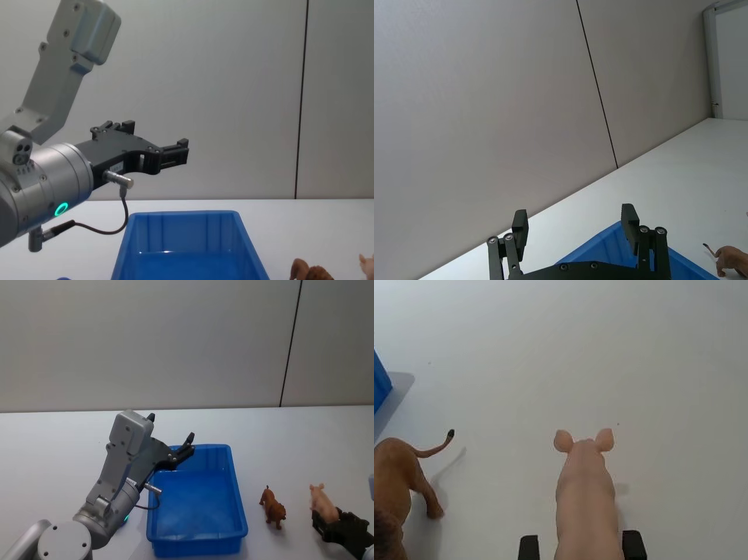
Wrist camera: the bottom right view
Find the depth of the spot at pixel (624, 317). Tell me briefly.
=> The spot at pixel (624, 317) appears at a camera distance of 0.357 meters.
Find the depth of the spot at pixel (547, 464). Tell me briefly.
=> The spot at pixel (547, 464) appears at a camera distance of 0.239 meters.
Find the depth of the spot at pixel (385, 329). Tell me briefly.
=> The spot at pixel (385, 329) appears at a camera distance of 0.397 meters.
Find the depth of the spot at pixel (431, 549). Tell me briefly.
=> The spot at pixel (431, 549) appears at a camera distance of 0.203 meters.
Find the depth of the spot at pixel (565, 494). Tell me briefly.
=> The spot at pixel (565, 494) appears at a camera distance of 0.167 meters.
